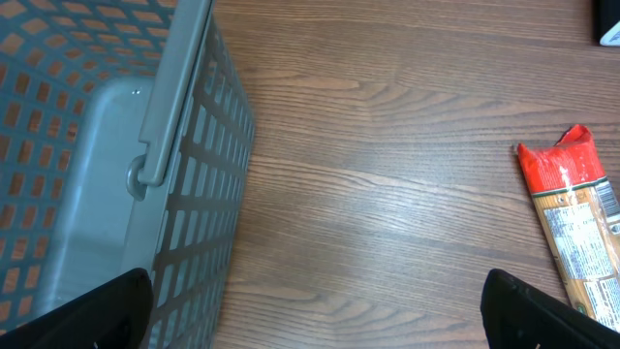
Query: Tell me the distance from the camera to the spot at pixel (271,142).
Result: ~0.426 m.
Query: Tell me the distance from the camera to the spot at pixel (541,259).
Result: ~0.380 m.
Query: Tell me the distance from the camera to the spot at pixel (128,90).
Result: ~0.449 m.
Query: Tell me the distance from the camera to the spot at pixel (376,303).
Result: ~0.389 m.
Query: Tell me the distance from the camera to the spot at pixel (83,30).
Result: ~0.331 m.
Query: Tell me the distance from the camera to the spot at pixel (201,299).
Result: ~0.292 m.
